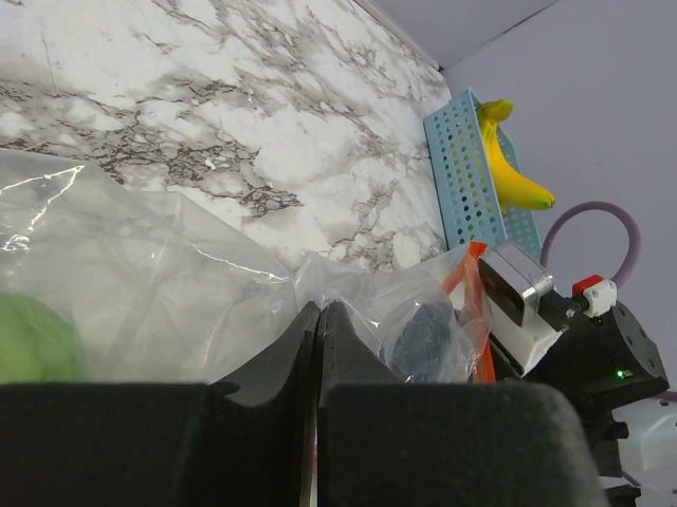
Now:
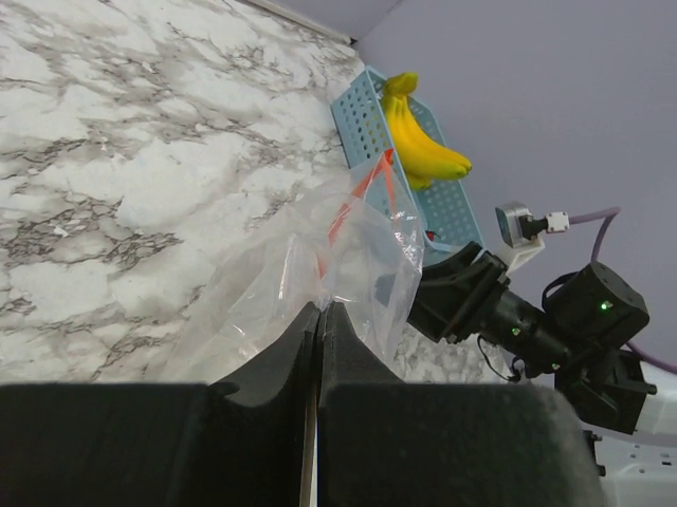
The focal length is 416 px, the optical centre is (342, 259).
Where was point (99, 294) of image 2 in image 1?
[234, 233]
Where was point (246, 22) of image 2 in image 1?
[364, 25]
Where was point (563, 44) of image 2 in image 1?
[658, 100]
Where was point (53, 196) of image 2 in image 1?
[207, 130]
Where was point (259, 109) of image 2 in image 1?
[369, 104]
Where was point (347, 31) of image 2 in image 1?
[437, 58]
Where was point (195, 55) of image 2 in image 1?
[324, 41]
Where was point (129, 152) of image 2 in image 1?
[269, 109]
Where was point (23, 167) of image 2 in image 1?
[188, 96]
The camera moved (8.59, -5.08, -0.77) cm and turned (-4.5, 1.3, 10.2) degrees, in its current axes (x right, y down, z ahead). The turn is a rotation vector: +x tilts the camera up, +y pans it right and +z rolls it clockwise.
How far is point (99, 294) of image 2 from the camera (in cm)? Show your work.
Same point in image 1: (234, 233)
Lens distortion: small
Corrected for the turn = (234, 233) rotated by (4.5, -1.3, -10.2) degrees = (217, 221)
Parallax in x = 217 - 99 = 118 px
Pixels from centre = 217 - 342 = -125 px
Depth = (focal length · move right - pixels from centre · move ahead) / parallax = (416 · 8.59 - (-125) · (-0.77)) / 118 = (3573.44 - 96.25) / 118 = 3477.19 / 118 = 29.5 cm
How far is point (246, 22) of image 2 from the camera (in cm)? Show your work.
Same point in image 1: (364, 25)
Lens distortion: small
Corrected for the turn = (364, 25) rotated by (4.5, -1.3, -10.2) degrees = (309, -19)
Parallax in x = 309 - 246 = 63 px
Pixels from centre = 309 - 342 = -33 px
Depth = (focal length · move right - pixels from centre · move ahead) / parallax = (416 · 8.59 - (-33) · (-0.77)) / 63 = (3573.44 - 25.41) / 63 = 3548.03 / 63 = 56.3 cm
